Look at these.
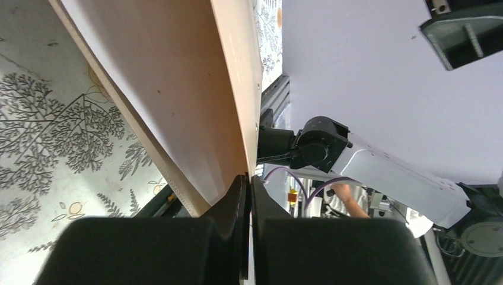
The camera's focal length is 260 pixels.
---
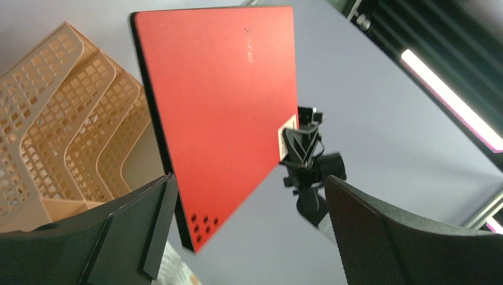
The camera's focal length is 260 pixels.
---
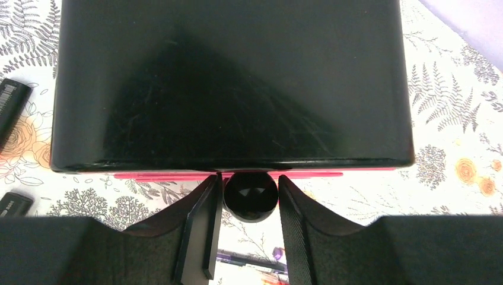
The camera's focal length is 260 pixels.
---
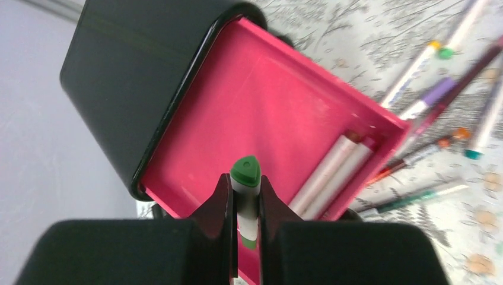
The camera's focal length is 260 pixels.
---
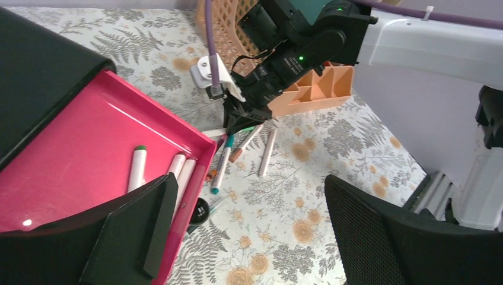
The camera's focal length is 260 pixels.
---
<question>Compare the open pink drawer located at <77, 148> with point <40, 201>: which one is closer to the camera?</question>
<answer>Point <40, 201></answer>
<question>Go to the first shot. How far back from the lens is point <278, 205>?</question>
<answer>9.5 centimetres</answer>
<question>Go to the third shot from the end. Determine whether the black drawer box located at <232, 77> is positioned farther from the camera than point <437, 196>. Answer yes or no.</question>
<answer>No</answer>
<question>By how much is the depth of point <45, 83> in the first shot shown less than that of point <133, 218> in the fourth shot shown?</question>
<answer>39.6 centimetres</answer>
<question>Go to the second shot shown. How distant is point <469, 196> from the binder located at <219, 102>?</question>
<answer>92.0 centimetres</answer>
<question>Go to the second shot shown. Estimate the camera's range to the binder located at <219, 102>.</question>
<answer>28.5 centimetres</answer>
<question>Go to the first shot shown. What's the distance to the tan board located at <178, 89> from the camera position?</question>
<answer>16.4 centimetres</answer>
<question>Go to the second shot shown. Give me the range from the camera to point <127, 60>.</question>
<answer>72.6 centimetres</answer>
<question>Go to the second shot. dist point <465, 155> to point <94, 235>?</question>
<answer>103.9 centimetres</answer>
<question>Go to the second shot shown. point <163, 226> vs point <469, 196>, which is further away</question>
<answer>Point <469, 196></answer>
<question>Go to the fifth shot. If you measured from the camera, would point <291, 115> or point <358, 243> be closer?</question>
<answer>Point <358, 243></answer>
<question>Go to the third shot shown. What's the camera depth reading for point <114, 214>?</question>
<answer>26.5 centimetres</answer>
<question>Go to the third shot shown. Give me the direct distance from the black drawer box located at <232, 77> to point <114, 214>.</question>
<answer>22.5 centimetres</answer>
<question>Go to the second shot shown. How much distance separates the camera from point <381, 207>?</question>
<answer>9.2 centimetres</answer>
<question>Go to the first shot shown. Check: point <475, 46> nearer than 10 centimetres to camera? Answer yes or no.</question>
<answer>No</answer>
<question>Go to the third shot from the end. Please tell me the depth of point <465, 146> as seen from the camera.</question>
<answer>36.9 centimetres</answer>
